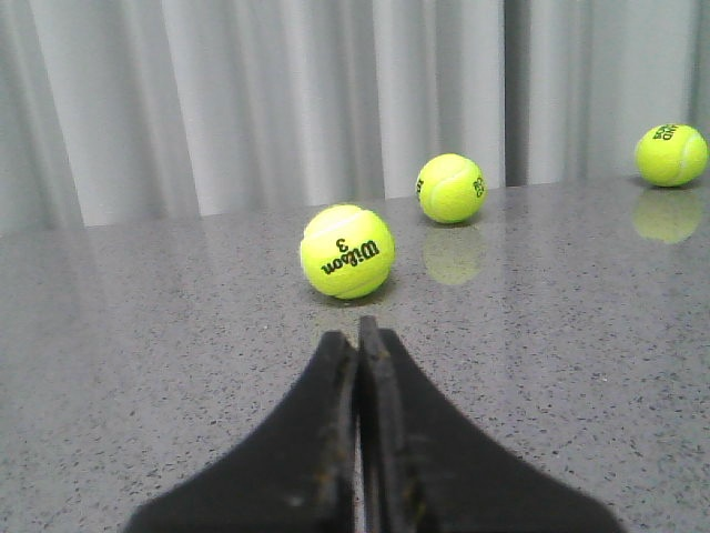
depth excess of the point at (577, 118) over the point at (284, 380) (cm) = 35.8
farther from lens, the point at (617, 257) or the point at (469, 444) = point at (617, 257)
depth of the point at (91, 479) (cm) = 24.6
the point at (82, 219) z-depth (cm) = 68.3
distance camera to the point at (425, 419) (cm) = 8.1
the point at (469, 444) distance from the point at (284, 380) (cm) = 24.5
